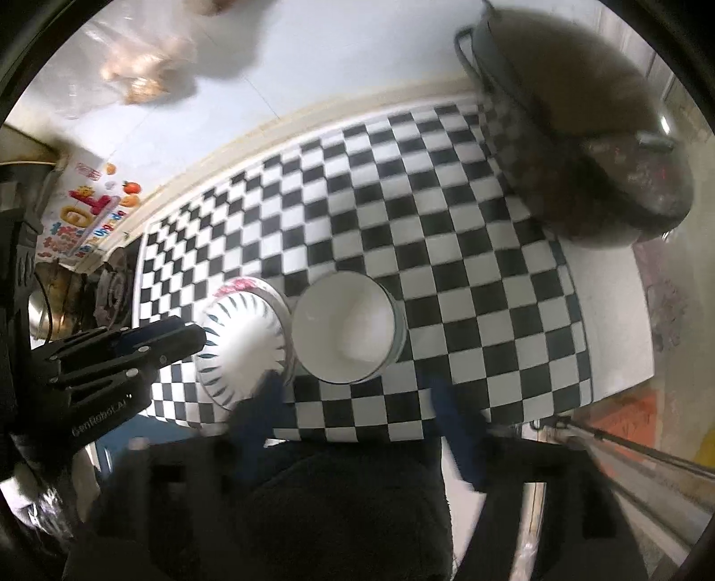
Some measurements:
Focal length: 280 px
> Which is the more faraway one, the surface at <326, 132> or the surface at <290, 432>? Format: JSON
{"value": "surface at <326, 132>"}
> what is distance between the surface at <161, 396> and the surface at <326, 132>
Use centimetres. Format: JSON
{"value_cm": 63.2}
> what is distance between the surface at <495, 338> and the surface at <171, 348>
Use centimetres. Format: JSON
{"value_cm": 32.2}
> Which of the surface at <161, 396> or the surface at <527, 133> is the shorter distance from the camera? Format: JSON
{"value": "surface at <527, 133>"}
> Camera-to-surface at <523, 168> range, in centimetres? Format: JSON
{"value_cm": 23.6}
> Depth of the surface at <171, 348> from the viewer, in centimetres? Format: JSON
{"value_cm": 13.2}
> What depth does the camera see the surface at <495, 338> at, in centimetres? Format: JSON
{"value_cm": 30.0}
